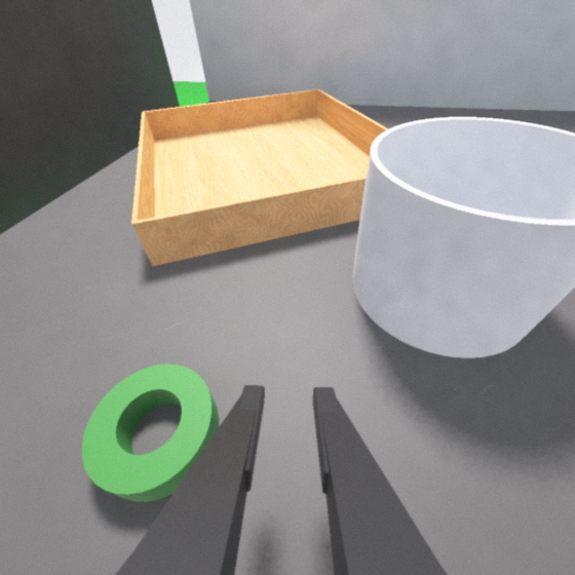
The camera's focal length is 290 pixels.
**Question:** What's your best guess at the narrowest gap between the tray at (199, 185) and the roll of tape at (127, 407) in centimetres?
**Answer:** 12 centimetres

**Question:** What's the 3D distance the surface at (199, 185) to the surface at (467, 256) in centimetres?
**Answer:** 31 centimetres

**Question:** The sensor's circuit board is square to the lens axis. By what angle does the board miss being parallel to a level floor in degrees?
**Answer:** 44°

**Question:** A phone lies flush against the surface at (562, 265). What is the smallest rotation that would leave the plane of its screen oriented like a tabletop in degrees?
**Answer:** 89°

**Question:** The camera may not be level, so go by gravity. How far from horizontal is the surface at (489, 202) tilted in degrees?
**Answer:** 89°

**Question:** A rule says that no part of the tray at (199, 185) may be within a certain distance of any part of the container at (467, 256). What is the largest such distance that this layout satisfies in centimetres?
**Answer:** 4 centimetres

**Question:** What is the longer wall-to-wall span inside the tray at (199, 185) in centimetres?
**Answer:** 32 centimetres

